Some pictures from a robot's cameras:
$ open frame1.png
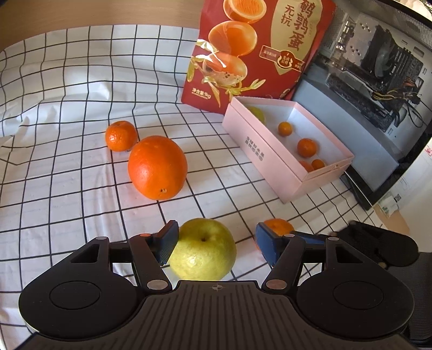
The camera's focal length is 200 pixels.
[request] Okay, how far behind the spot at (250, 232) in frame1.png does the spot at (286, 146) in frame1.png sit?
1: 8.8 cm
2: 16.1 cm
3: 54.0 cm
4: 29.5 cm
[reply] 2: 16.1 cm
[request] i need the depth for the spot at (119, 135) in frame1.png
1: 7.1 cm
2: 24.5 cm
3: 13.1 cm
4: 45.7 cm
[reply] 2: 24.5 cm
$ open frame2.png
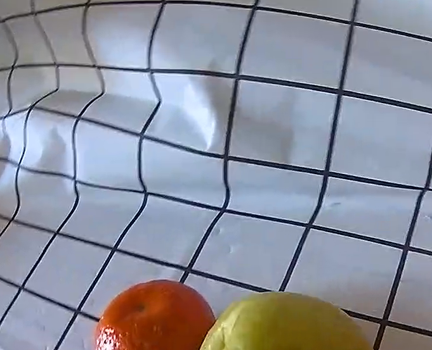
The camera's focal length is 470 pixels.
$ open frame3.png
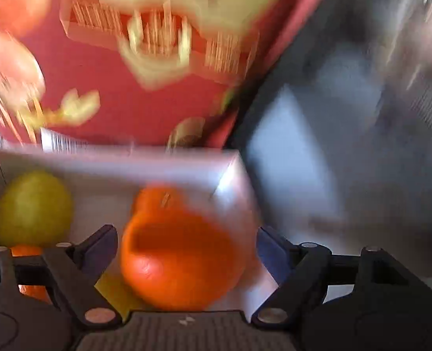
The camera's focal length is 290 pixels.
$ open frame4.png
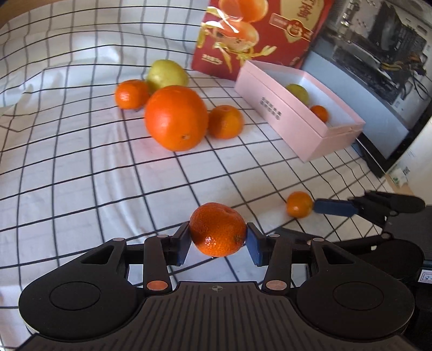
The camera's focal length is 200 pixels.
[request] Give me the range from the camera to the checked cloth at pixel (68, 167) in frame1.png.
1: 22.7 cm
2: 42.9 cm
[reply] 1: 22.7 cm
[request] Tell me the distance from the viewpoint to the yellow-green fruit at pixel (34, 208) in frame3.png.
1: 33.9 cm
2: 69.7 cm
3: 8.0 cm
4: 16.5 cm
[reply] 4: 16.5 cm
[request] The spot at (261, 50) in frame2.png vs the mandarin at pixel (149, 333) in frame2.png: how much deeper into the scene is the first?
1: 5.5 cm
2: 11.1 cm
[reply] 1: 5.5 cm
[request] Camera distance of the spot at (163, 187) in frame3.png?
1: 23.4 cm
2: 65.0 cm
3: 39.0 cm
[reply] 1: 23.4 cm
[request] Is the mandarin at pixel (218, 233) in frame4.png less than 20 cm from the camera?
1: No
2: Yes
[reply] 2: Yes
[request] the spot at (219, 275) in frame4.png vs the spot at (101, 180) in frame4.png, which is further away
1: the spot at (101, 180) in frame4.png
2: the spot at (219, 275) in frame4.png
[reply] 1: the spot at (101, 180) in frame4.png
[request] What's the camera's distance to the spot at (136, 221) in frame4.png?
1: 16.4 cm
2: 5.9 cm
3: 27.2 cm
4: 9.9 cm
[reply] 1: 16.4 cm
